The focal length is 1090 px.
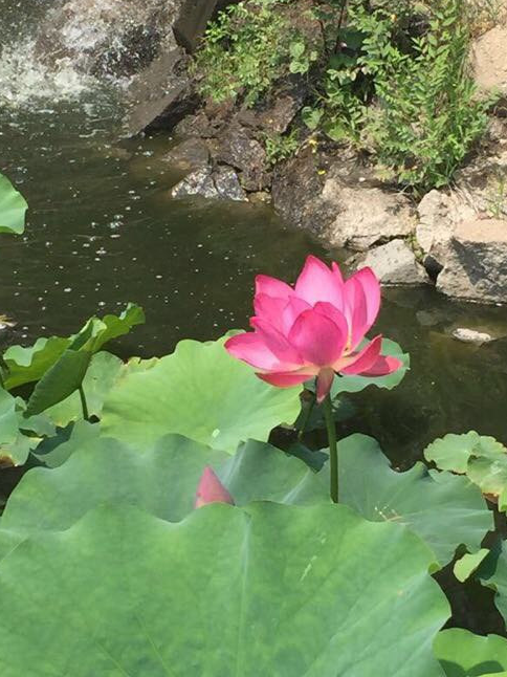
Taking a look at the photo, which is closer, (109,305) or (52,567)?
(52,567)

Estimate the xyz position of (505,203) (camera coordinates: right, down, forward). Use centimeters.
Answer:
(108, -58, 463)

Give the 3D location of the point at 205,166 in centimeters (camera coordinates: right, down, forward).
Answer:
(-24, -86, 544)

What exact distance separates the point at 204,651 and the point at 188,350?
3.62ft

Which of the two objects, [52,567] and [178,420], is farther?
[178,420]

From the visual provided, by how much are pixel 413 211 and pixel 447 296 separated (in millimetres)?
555

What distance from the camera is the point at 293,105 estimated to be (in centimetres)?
541

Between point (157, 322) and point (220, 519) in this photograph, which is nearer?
point (220, 519)

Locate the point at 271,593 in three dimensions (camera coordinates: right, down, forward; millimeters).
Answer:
(17, 237, 1033)

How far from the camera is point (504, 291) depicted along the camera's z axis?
4.26 metres

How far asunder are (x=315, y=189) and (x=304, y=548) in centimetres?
413

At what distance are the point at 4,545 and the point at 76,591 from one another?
0.32m

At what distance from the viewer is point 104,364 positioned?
3.01m

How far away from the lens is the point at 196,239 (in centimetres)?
486

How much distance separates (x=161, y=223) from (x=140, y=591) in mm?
4053

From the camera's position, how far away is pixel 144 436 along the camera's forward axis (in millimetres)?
1988

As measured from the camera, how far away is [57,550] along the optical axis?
3.47 ft

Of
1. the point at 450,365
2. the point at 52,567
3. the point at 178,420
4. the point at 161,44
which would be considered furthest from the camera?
the point at 161,44

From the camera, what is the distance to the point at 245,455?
1.51m

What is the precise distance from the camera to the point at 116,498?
141 cm

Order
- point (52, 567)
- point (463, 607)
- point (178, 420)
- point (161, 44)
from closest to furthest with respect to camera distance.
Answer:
point (52, 567)
point (178, 420)
point (463, 607)
point (161, 44)

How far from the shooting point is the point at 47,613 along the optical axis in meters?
1.03

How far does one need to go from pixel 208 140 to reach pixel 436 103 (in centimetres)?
131
